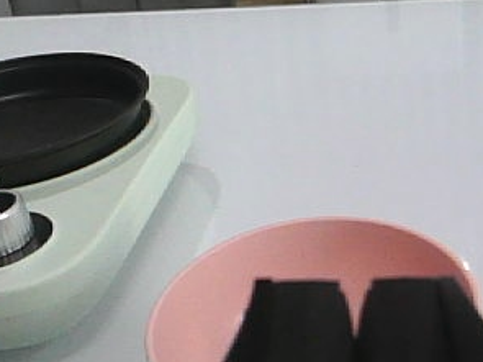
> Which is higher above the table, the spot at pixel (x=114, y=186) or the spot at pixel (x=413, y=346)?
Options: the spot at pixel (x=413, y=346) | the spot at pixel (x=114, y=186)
the spot at pixel (x=413, y=346)
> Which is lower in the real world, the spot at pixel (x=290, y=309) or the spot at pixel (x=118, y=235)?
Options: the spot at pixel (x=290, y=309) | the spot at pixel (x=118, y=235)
the spot at pixel (x=118, y=235)
